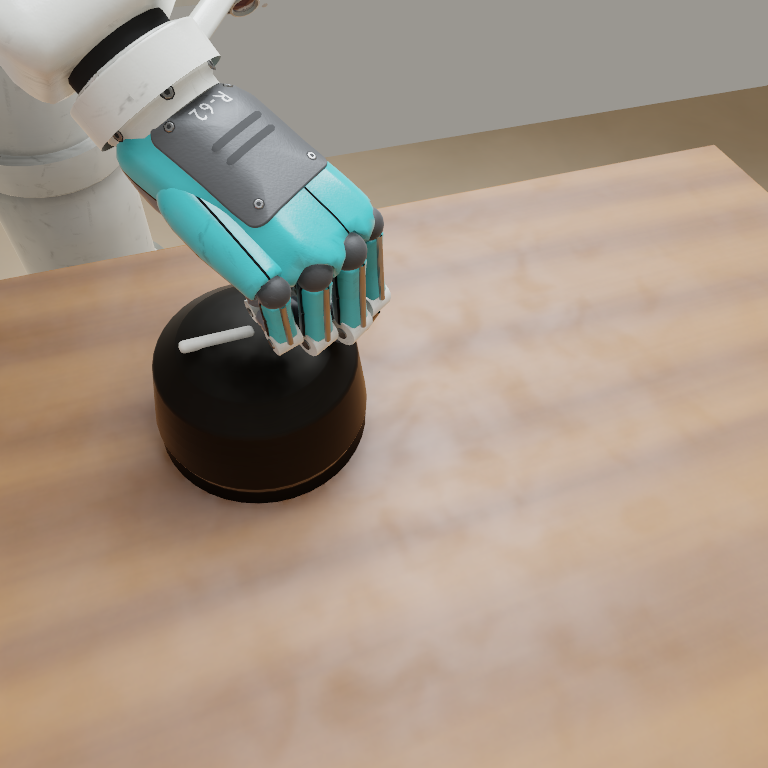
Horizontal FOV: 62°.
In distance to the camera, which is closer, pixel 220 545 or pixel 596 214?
pixel 220 545

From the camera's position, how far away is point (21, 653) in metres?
0.220

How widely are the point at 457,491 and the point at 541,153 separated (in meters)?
1.790

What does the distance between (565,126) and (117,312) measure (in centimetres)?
192.4

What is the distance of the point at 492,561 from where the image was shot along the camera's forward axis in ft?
0.825

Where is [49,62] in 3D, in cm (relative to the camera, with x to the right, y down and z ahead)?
(-8.1, -7.7, 15.3)

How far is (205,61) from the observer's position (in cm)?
17.1

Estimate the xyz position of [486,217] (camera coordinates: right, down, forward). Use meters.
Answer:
(0.061, -0.099, 0.377)

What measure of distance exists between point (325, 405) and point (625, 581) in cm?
13.7

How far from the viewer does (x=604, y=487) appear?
10.82 inches

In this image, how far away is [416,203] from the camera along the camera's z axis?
380 millimetres

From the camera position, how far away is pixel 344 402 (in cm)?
24.5

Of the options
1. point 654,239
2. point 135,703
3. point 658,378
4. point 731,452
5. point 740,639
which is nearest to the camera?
point 135,703

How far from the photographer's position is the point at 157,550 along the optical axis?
0.245 meters

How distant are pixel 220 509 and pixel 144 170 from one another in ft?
0.446

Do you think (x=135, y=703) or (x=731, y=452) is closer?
(x=135, y=703)

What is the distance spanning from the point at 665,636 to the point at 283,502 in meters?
0.155

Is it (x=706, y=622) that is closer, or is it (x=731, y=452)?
(x=706, y=622)

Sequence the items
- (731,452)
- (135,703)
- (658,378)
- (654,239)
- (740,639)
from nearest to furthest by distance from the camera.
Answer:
1. (135,703)
2. (740,639)
3. (731,452)
4. (658,378)
5. (654,239)

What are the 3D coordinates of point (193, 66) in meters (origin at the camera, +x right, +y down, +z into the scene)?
(-0.050, -0.084, 0.168)

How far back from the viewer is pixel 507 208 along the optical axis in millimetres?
384

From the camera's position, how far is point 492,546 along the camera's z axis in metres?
0.255

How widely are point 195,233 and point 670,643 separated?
220mm
